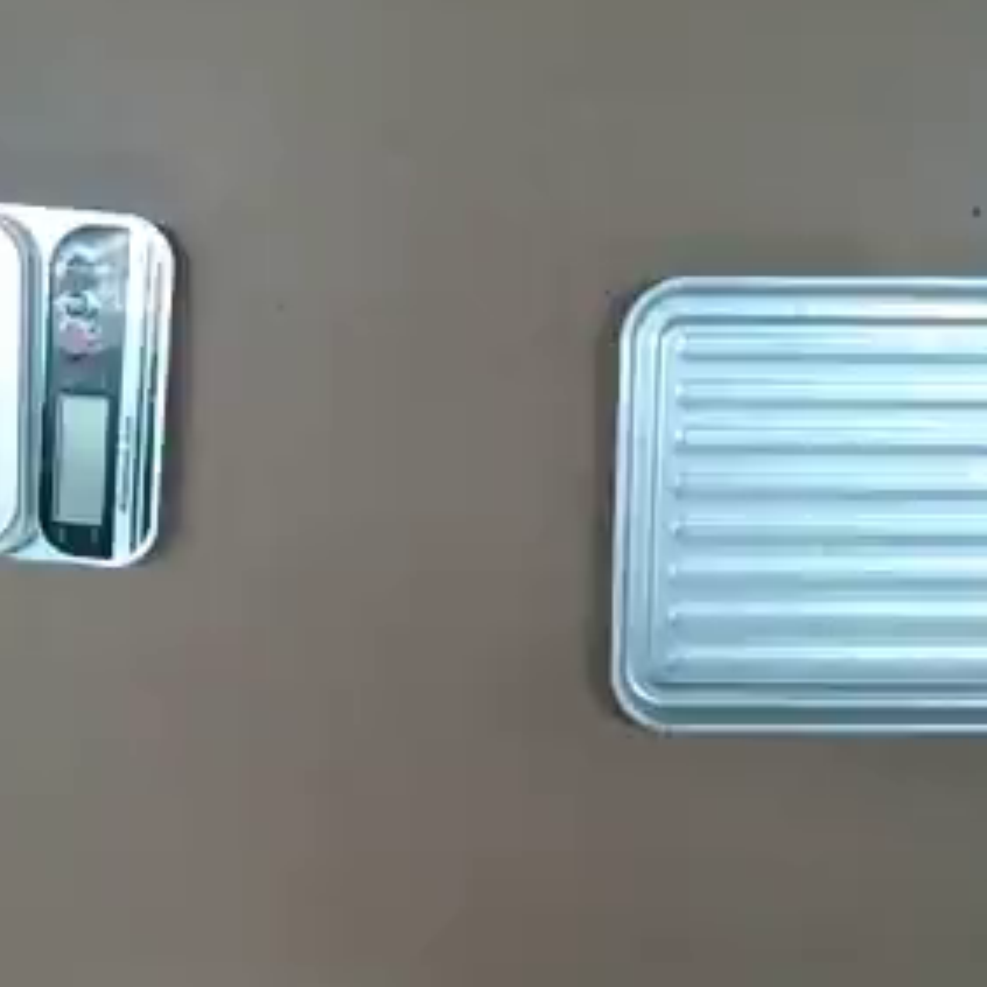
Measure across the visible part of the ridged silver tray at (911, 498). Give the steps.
Physical size ≈ 19.7 cm
Edge pixels: (917, 281), (917, 729)
Size in the image = 729 - 281 = 448 px
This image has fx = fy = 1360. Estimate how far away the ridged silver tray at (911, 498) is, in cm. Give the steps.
Depth = focal length × physical size / size in the image = 1360 × 19.7 / 448 = 59.8 cm
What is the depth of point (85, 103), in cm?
56.7
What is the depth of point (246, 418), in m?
0.592
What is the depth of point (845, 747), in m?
0.619
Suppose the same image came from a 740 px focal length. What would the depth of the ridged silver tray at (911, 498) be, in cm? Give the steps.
Depth = focal length × physical size / size in the image = 740 × 19.7 / 448 = 32.5 cm
